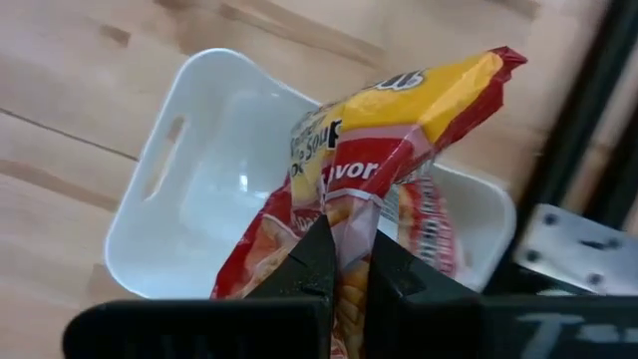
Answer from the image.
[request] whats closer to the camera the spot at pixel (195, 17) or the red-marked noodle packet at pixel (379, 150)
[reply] Between the spot at pixel (195, 17) and the red-marked noodle packet at pixel (379, 150), the one closer to the camera is the red-marked noodle packet at pixel (379, 150).
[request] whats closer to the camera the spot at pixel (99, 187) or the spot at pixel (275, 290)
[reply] Between the spot at pixel (99, 187) and the spot at pixel (275, 290), the one closer to the camera is the spot at pixel (275, 290).
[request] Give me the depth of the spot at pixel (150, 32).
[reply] The camera is separated from the spot at pixel (150, 32) by 9.7 inches.
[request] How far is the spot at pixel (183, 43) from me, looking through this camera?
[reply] The depth at the spot at pixel (183, 43) is 9.7 inches.
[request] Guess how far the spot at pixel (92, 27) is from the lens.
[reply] The spot at pixel (92, 27) is at a depth of 9.7 inches.
